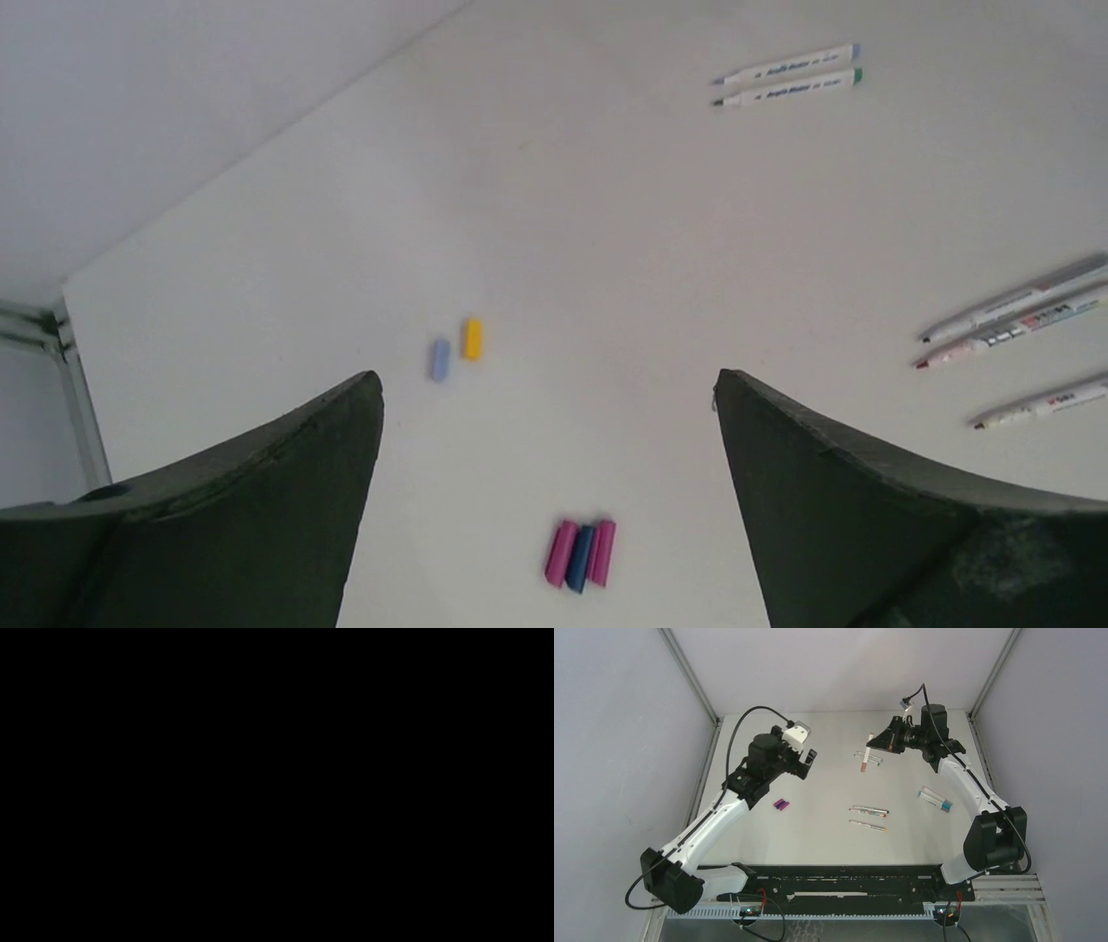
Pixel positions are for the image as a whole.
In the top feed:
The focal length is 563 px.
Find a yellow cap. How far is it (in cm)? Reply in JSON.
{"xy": [471, 338], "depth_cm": 43.3}
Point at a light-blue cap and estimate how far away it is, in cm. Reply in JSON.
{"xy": [439, 360], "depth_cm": 43.6}
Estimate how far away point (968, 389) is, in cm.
35.7
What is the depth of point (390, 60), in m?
0.548
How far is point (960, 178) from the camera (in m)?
0.398
